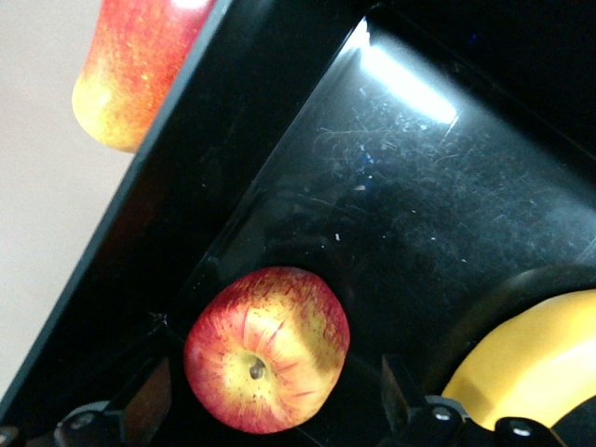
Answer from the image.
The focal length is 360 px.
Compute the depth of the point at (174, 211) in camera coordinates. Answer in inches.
5.4 in.
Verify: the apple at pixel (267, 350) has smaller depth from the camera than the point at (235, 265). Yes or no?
Yes.
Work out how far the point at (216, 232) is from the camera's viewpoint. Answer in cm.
20.4 cm.
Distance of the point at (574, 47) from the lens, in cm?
11.4 cm.
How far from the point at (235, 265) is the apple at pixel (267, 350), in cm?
7.8 cm.
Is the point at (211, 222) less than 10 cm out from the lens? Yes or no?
No.
